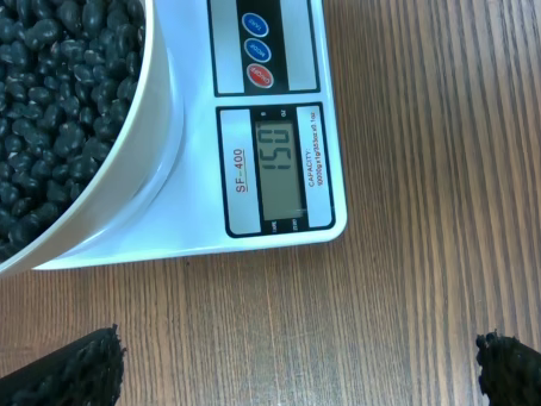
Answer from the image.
In the pointing direction, the distance still to close between the jaws and the white bowl at (114,186) is 4.5 cm.
In the pointing direction, the distance still to close between the jaws and the kitchen scale at (242,192) is 11.1 cm.
To center the white bowl at (114,186) on the tool axis, the gripper moves 6.3 cm to the left and 2.6 cm up.
The side of the gripper that the kitchen scale at (242,192) is on is the left.
